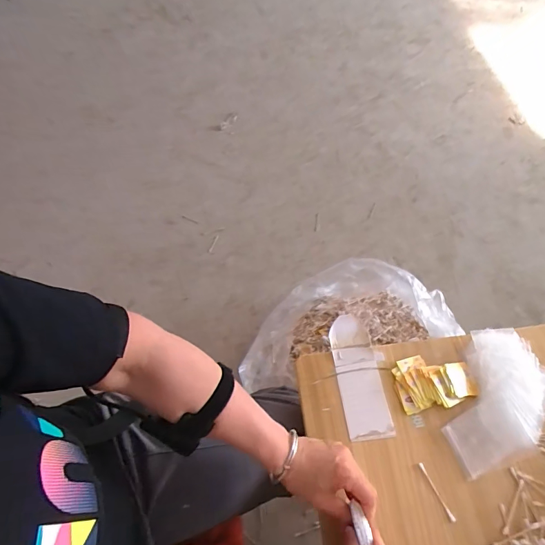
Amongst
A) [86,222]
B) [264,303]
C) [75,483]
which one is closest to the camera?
[75,483]

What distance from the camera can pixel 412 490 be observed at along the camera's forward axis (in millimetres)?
471

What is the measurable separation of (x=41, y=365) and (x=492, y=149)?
66.99 inches

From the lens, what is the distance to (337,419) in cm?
51.7

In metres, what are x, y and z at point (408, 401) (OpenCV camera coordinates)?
(0.185, 0.176, 0.522)

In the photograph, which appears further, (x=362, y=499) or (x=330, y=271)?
(x=330, y=271)

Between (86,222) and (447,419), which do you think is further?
(86,222)

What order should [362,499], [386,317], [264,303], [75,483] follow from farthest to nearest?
1. [264,303]
2. [386,317]
3. [362,499]
4. [75,483]

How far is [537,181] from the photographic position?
1386 mm

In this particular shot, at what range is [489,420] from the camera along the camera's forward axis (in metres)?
0.490

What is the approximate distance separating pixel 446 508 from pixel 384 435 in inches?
4.02

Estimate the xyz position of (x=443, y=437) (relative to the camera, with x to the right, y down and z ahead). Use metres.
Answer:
(0.222, 0.213, 0.497)

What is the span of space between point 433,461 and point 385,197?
1.033 metres

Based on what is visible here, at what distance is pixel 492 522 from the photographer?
447 mm

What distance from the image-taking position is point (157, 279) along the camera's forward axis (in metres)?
1.280

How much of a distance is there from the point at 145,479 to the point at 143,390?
148mm

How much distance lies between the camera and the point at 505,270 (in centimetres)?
117.9

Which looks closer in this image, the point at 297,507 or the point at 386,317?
the point at 297,507

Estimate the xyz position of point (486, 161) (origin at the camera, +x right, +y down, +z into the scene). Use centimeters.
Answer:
(82.8, -43.1, 146.1)

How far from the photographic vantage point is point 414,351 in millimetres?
560

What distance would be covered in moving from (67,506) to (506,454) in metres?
0.483

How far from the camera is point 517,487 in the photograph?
465mm

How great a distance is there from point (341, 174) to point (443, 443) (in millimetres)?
1126
